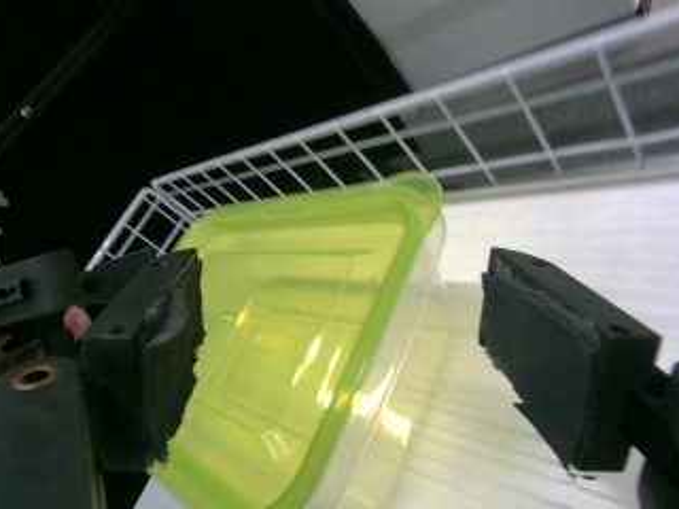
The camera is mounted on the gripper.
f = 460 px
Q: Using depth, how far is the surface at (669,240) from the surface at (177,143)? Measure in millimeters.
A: About 1213 mm apart.
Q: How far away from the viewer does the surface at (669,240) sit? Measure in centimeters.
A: I'd say 14 cm.
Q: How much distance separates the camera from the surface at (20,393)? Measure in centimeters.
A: That's 6 cm.
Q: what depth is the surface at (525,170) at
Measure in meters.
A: Around 0.19 m.
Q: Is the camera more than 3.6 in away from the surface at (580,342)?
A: no
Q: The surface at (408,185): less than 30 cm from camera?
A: yes
